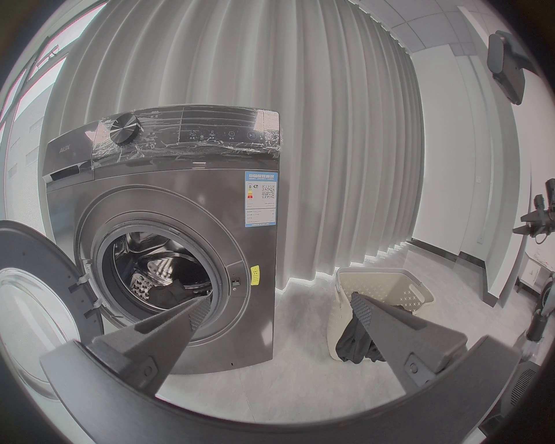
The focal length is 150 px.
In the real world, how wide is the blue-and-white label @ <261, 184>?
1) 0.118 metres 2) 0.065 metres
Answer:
2) 0.065 metres
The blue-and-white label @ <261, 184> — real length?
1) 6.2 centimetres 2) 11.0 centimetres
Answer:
2) 11.0 centimetres
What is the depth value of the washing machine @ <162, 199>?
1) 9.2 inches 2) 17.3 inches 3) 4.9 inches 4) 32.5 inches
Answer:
1) 9.2 inches
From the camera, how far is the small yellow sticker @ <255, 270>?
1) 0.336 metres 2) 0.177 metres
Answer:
1) 0.336 metres
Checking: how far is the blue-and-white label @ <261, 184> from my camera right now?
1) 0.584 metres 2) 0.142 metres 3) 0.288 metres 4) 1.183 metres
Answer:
3) 0.288 metres
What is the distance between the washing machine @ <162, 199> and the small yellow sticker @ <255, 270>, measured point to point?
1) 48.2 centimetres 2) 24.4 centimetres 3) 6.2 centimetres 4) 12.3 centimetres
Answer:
2) 24.4 centimetres
